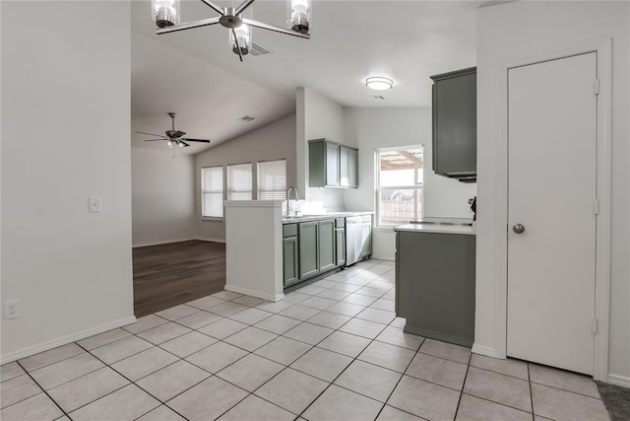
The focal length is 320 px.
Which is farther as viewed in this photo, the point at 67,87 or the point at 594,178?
the point at 67,87

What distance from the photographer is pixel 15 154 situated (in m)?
2.27

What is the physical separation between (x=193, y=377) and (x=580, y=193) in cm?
274

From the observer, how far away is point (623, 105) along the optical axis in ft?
6.21

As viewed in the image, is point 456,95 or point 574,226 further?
point 456,95

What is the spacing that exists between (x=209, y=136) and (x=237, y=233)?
458 centimetres

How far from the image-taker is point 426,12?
2.55 meters

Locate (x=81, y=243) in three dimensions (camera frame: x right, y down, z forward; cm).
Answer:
(-194, 27, 262)

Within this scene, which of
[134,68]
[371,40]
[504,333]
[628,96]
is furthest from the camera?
[134,68]

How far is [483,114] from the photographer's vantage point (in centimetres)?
231

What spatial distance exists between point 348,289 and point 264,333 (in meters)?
1.57

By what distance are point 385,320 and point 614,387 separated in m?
1.56

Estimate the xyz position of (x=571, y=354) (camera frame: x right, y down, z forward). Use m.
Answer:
(1.67, 0.94, 2.06)

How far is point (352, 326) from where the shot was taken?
2.82 meters

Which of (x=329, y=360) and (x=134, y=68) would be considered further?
(x=134, y=68)

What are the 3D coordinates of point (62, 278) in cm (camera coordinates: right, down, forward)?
(-202, 54, 252)

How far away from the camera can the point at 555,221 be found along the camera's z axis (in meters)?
2.09

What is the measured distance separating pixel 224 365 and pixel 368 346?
3.52ft

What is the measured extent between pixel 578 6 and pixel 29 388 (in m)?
4.16

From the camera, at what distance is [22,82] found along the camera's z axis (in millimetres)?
2291

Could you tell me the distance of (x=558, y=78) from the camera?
6.75ft

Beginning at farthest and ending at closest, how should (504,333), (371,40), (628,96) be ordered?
(371,40) → (504,333) → (628,96)

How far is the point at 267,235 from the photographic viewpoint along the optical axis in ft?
11.7
